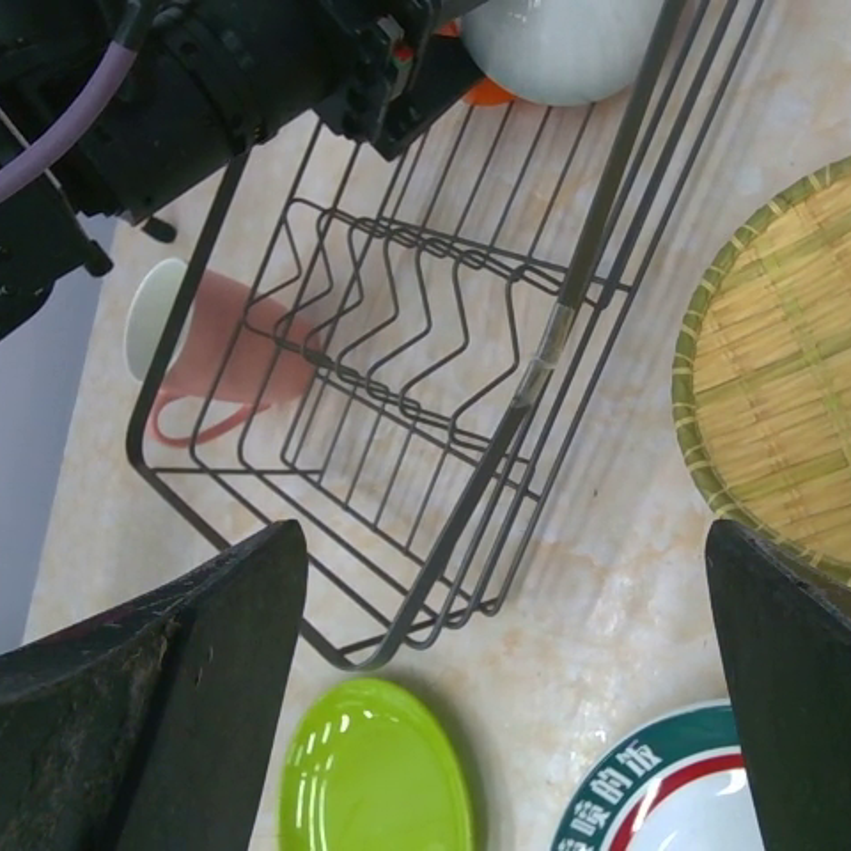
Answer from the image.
Pulling the pink cup toward the side edge of the photo it's closest to: right or left? Answer in JSON.
Answer:
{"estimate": "left"}
Hooking the pink cup and towing it rightward across the picture would take it which way, toward the centre or away from the centre? Answer in JSON.
Answer:
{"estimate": "toward the centre"}
